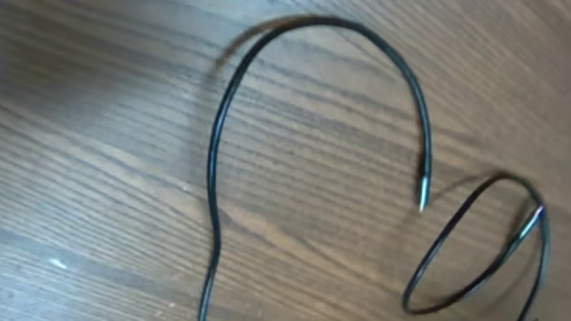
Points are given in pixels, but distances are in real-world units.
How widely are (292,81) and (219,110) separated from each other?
4.7 centimetres

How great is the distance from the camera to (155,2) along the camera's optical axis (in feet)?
0.862

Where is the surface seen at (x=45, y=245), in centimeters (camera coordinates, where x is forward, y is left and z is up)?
(29.4, 14.4, -5.1)

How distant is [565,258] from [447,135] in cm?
18.5

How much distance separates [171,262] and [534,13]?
0.934ft

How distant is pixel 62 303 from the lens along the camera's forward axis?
31.2 centimetres

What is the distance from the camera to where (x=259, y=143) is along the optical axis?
1.019 feet

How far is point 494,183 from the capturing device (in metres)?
0.379

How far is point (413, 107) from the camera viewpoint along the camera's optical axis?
0.333 meters

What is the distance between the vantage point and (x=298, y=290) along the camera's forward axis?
364 millimetres

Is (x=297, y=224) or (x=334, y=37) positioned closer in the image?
(x=334, y=37)

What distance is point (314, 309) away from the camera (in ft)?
1.230

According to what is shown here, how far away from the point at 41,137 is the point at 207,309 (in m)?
0.159

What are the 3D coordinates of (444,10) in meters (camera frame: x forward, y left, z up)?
(0.314, -0.096, 0.091)

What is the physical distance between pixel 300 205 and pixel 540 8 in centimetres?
20.0

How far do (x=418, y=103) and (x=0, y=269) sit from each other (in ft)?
0.914

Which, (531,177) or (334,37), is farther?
(531,177)

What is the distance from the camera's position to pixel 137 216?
305mm

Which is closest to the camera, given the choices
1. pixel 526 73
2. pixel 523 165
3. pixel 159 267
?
pixel 159 267

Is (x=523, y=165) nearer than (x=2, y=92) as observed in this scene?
No

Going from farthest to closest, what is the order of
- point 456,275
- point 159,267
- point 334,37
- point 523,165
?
point 456,275, point 523,165, point 159,267, point 334,37

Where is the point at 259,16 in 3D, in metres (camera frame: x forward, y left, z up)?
(0.282, 0.014, 0.079)

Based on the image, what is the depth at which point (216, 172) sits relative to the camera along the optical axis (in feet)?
1.007
